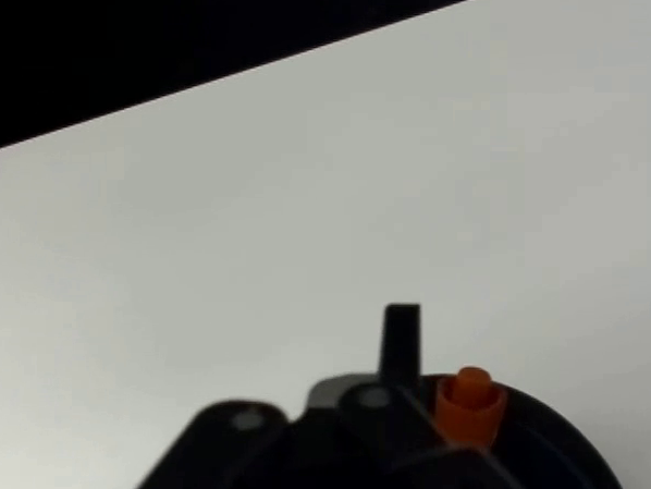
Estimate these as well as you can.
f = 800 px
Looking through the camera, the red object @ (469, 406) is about 20.6 centimetres away.
